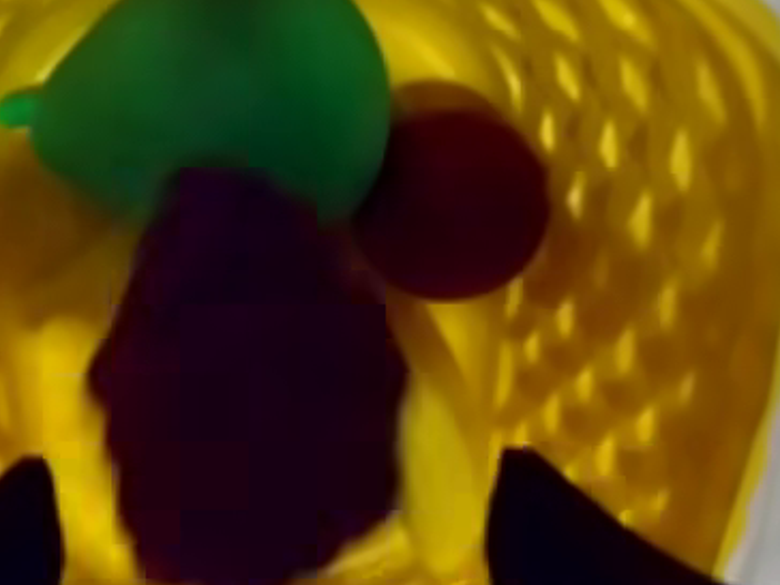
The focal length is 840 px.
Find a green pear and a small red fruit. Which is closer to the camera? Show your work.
Green pear: at (215, 73), depth: about 15.9 cm
Small red fruit: at (453, 193), depth: about 18.7 cm
Compare the depths: 15.9 < 18.7
Closer to the camera: green pear
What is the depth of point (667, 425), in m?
0.169
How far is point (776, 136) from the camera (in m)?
0.129
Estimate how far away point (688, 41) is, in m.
0.135
